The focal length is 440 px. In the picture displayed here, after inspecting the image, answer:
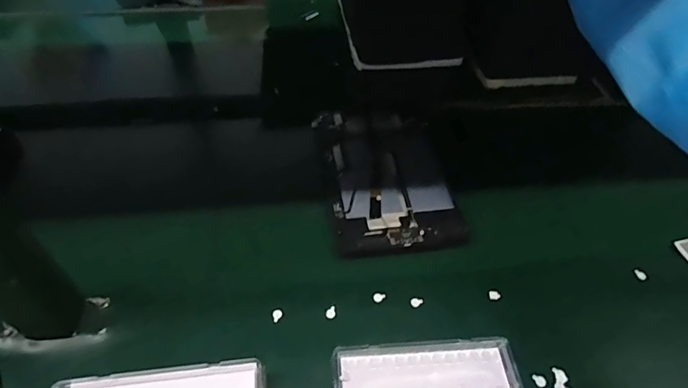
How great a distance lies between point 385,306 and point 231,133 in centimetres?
35.9

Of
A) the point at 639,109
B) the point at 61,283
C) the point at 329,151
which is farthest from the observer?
the point at 329,151

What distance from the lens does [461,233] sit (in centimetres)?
51.1

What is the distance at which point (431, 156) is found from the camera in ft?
1.93

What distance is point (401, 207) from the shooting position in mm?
528

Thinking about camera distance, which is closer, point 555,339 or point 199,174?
point 555,339

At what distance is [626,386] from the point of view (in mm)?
413

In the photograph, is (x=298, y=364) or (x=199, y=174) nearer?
(x=298, y=364)

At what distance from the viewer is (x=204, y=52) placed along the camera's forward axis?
0.99 metres

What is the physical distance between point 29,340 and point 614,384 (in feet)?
1.83

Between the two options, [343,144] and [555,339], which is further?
[343,144]

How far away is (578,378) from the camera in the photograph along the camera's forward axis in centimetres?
41.3

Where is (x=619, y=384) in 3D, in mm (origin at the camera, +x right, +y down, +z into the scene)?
(260, 181, 415)

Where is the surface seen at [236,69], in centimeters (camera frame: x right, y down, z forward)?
(-24.7, -28.3, 102.6)

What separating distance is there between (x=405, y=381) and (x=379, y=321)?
6.9 cm

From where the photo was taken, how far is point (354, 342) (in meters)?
0.43

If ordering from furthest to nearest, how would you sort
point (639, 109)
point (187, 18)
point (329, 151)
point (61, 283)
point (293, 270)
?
point (187, 18) > point (329, 151) > point (293, 270) > point (61, 283) > point (639, 109)

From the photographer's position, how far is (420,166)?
57.1cm

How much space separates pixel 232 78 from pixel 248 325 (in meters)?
0.73

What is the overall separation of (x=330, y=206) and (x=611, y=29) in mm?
321

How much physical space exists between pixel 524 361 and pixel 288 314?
9.19 inches

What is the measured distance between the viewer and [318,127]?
63.1 centimetres

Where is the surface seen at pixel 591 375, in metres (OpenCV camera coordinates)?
(0.234, 0.172, 0.415)
